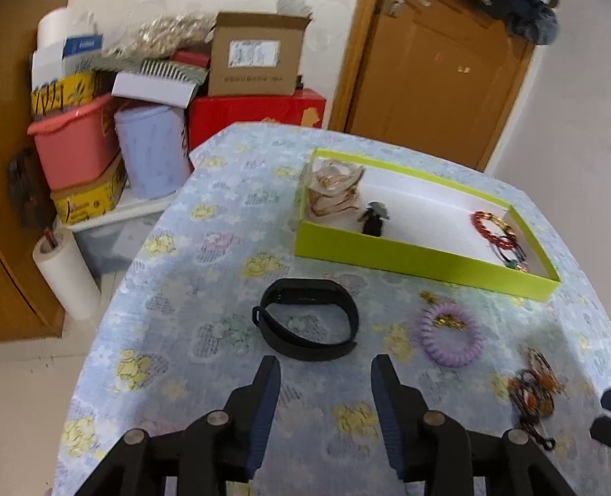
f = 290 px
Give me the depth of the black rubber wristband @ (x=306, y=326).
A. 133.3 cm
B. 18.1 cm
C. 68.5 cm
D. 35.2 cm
B. 18.1 cm
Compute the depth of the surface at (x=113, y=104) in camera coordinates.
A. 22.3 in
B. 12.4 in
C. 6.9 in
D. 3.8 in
A. 22.3 in
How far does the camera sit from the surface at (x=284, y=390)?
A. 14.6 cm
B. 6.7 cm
A. 14.6 cm
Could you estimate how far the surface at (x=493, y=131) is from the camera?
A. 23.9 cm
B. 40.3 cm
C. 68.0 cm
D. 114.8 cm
D. 114.8 cm
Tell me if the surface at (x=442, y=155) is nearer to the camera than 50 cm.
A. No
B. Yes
A. No
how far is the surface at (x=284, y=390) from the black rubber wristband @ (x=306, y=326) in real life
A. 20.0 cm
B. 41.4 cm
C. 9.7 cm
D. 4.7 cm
D. 4.7 cm
